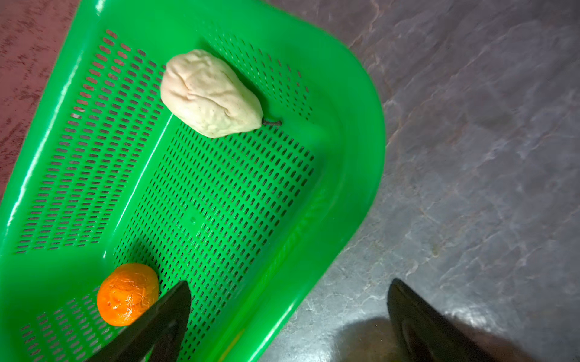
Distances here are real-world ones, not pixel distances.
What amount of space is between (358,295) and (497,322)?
96mm

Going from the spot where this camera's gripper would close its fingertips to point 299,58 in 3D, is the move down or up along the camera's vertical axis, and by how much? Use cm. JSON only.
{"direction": "up", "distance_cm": 10.7}

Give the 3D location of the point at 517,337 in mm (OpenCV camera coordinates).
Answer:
(163, 107, 144)

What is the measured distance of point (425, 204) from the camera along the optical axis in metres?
0.165

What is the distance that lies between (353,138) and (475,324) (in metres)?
0.173

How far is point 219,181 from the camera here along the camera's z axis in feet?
0.738

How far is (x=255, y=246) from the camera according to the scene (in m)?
0.208

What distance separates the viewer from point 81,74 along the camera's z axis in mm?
178

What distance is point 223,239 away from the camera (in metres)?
0.220

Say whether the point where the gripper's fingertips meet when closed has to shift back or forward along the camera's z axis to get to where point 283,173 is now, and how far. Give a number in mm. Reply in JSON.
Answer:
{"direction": "forward", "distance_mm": 107}

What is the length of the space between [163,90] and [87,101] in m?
0.089

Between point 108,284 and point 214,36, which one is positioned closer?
point 214,36

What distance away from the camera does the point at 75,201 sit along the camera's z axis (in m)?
0.229

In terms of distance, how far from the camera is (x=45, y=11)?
0.231 meters

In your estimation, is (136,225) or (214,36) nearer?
(214,36)

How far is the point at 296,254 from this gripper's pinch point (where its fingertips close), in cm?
1.7

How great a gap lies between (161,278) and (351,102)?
0.284m

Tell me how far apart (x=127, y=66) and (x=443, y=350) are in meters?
0.283

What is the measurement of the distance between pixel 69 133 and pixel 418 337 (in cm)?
29.7

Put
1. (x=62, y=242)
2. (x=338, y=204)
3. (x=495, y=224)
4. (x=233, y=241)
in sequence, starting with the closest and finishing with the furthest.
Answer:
(x=338, y=204), (x=495, y=224), (x=233, y=241), (x=62, y=242)

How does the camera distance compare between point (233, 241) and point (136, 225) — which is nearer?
point (233, 241)

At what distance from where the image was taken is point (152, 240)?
0.256 meters

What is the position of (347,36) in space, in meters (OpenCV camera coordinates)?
(0.057, -0.122, 0.190)

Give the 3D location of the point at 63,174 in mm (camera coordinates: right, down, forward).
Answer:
(-228, -1, 207)

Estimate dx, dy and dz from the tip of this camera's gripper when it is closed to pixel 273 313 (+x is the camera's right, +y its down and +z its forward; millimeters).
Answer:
(-6, 14, 7)

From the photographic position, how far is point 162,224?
0.826 feet

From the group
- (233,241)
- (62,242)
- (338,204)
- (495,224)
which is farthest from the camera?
(62,242)
